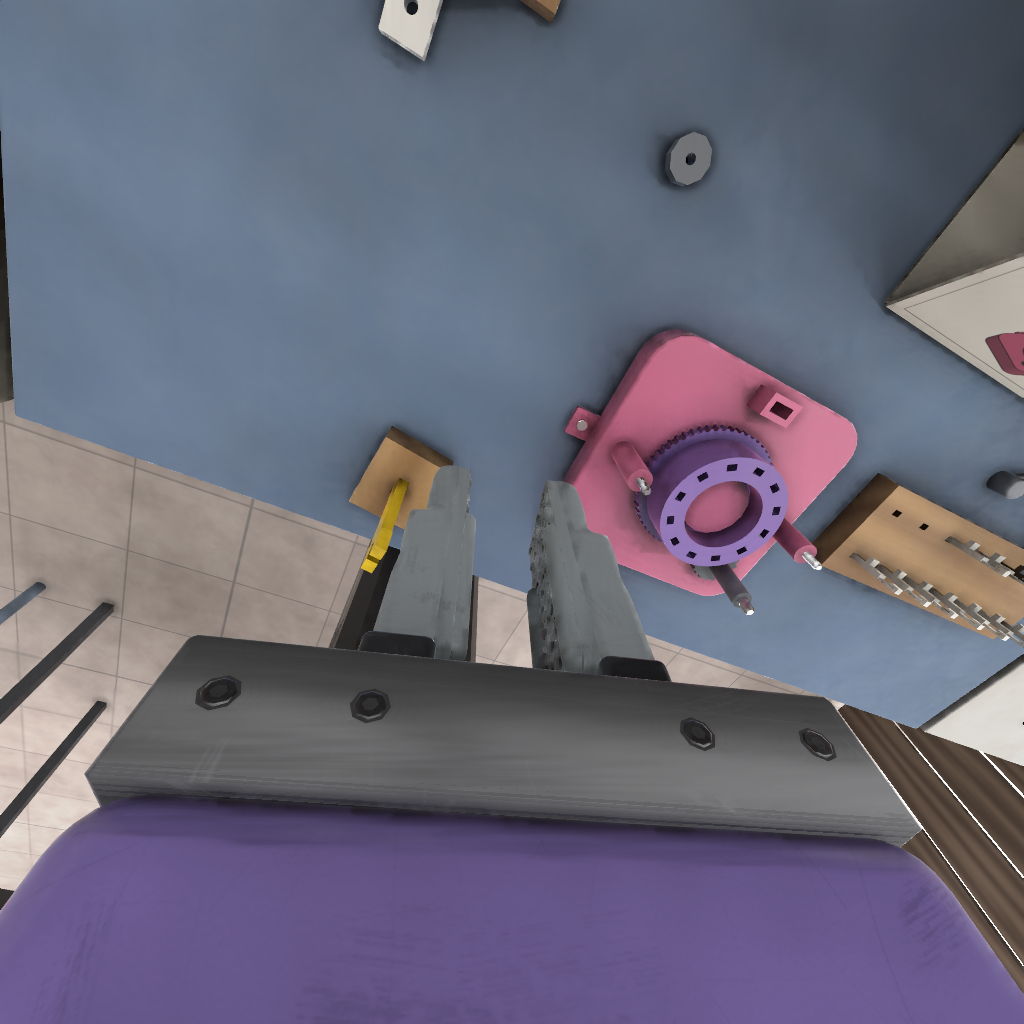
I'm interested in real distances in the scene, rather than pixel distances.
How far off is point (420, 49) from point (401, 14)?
16 mm

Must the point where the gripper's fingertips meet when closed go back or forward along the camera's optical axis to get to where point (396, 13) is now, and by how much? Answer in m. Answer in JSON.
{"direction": "forward", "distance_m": 0.098}

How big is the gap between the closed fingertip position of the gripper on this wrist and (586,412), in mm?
255

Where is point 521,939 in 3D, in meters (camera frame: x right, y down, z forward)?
(0.001, 0.037, 0.040)

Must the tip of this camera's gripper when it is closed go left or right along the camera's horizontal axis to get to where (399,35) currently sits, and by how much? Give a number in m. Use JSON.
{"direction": "left", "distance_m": 0.058}

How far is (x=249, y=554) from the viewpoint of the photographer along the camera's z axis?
1.408 meters

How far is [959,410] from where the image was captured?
40.5 centimetres

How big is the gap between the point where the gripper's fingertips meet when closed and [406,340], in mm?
255

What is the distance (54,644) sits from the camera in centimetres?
156.3

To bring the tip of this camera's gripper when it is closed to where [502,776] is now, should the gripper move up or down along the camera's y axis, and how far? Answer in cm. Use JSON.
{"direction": "down", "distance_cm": 3.0}

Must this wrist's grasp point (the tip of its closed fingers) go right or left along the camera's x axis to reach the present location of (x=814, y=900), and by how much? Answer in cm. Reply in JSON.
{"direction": "right", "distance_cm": 3.4}

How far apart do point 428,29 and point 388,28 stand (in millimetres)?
22

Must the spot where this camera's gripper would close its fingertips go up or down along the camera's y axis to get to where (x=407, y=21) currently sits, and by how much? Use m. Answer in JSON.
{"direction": "up", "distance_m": 0.266}

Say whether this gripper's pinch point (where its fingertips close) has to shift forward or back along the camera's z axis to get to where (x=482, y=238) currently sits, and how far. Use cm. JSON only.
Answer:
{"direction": "forward", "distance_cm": 17.1}

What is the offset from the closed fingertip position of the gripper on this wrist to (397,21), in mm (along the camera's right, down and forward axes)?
(-59, -266, 99)

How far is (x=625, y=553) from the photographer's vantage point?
43.2 cm

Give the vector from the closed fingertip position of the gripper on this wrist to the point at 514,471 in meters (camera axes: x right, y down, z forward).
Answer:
(0.006, -0.036, 0.264)

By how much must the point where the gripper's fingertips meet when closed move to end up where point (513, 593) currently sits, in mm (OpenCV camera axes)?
(8, 268, 1374)

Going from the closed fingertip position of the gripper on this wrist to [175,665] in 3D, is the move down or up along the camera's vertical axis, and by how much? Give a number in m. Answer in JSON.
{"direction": "down", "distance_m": 0.019}
